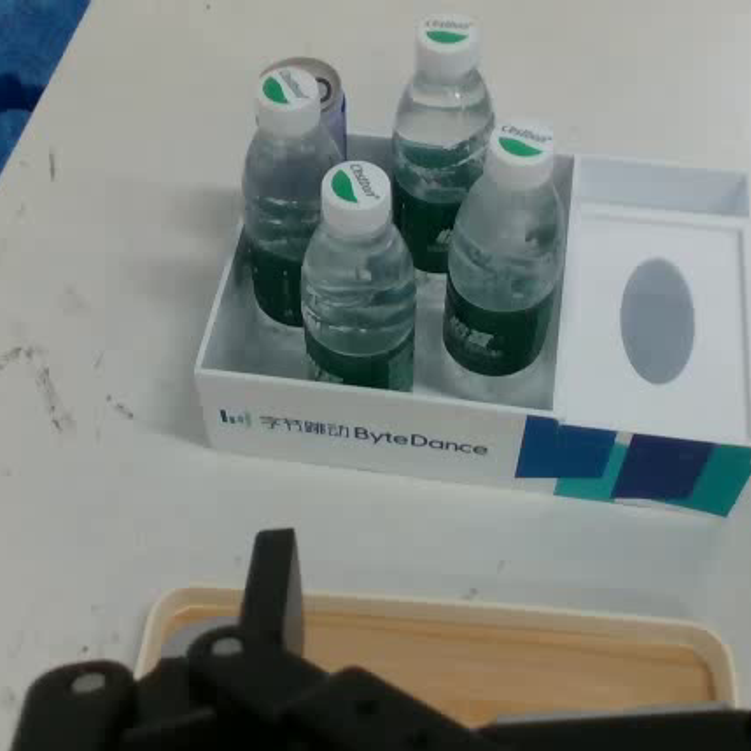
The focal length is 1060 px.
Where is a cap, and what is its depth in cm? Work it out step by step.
Location: (354, 188)
Edges: (357, 161), (357, 233)
Apparent size = 233 - 161 = 72 px
Real size ≈ 3.4 cm
Depth = focal length · real size / apparent size = 1060 · 3.4 / 72 = 50.1 cm
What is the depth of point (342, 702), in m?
0.115
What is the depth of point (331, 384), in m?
0.553
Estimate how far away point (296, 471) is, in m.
0.617
